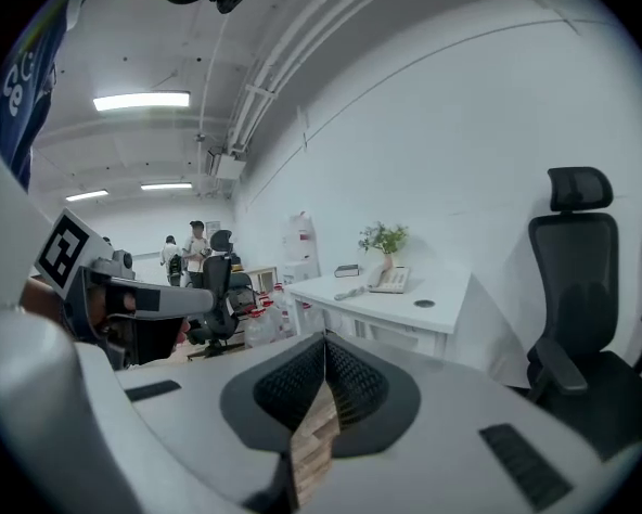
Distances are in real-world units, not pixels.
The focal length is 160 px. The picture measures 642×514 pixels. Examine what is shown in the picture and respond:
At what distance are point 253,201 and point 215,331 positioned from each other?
279.6 cm

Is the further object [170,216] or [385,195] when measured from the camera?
[170,216]

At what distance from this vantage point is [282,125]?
6.646 feet

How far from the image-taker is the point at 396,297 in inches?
22.28

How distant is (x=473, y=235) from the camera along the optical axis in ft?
2.142

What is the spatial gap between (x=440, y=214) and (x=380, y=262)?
51.9 centimetres

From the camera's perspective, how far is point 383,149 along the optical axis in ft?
3.221

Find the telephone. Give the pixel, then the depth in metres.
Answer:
(388,280), 0.677 metres

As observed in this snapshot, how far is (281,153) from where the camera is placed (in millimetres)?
2121

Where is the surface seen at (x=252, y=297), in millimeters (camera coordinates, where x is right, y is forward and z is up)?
(-928, 2083, -549)

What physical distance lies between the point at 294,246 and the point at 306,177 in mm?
797

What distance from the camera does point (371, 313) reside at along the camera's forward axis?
502 millimetres

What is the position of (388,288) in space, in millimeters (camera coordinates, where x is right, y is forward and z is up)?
(271, 622, -128)

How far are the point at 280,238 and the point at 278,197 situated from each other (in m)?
0.606

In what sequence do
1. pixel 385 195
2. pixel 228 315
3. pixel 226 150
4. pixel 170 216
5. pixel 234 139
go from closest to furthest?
pixel 385 195 < pixel 228 315 < pixel 234 139 < pixel 226 150 < pixel 170 216

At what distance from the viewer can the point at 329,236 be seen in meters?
1.541

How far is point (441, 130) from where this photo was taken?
0.660 metres

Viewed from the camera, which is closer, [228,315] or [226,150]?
[228,315]
